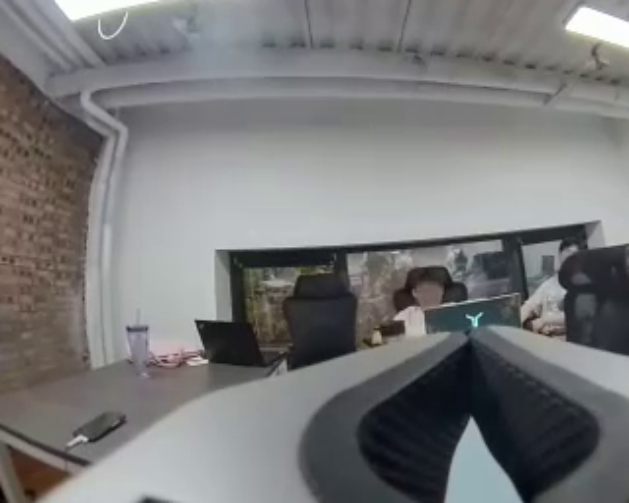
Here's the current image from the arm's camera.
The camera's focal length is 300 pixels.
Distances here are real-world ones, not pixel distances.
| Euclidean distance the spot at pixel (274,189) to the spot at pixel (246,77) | 0.83 m |
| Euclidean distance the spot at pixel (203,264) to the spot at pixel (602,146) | 3.92 m |
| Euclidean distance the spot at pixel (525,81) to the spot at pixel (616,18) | 0.81 m |
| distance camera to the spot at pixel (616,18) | 0.65 m |
